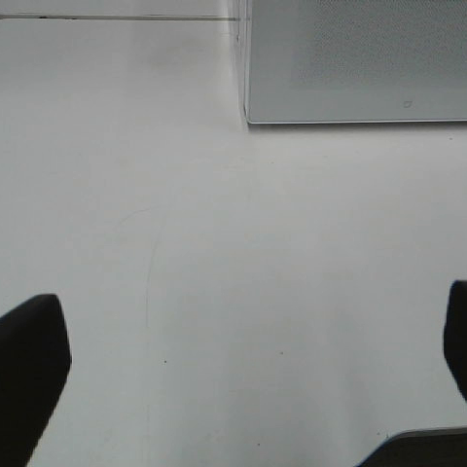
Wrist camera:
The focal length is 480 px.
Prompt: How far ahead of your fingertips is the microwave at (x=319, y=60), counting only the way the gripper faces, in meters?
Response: I'd say 0.387 meters.

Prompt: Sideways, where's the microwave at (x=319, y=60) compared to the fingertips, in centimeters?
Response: Best guess: 6.5 centimeters right.

